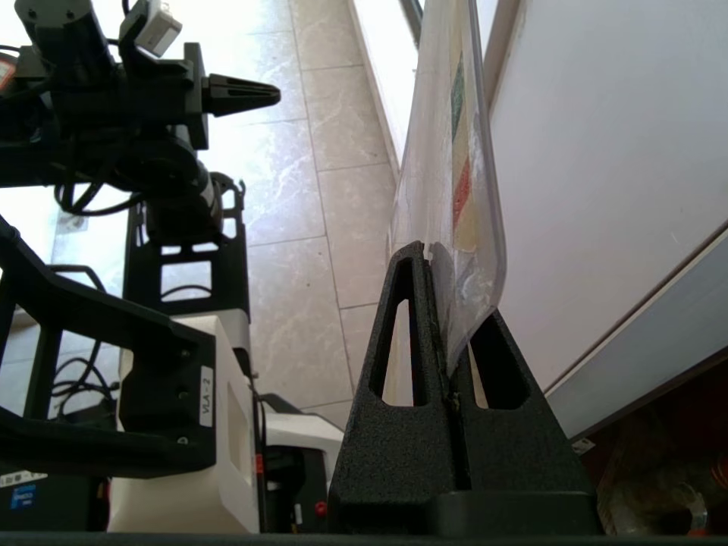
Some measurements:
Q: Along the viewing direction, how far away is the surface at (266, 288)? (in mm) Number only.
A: 1691
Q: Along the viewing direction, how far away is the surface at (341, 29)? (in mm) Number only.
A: 2423
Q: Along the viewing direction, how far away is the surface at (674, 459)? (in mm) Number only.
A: 378
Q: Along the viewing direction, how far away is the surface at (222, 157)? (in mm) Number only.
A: 2001
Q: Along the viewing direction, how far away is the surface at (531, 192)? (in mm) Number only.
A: 856
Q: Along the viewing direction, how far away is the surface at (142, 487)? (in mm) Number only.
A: 306
